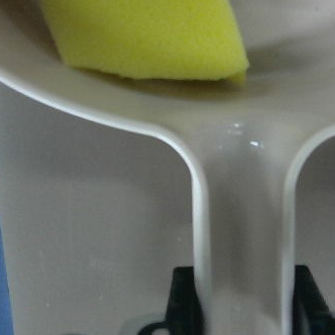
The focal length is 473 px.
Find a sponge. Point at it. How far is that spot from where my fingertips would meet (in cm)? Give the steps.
Where the fingertips would meet: at (242, 293), depth ≈ 15.9 cm
Sponge: at (150, 8), depth ≈ 18.3 cm
Ahead = object depth - fingertip depth = 18.3 - 15.9 = 2.4 cm
Right of the fingertips ≈ -3.4 cm
Down from the fingertips ≈ -10.5 cm
Straight-line distance = √(ahead² + right² + down²) = √(2.4² + (-3.4)² + (-10.5)²) = 11.3 cm
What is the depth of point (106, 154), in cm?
22.0
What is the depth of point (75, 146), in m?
0.219
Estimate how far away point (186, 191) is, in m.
0.226
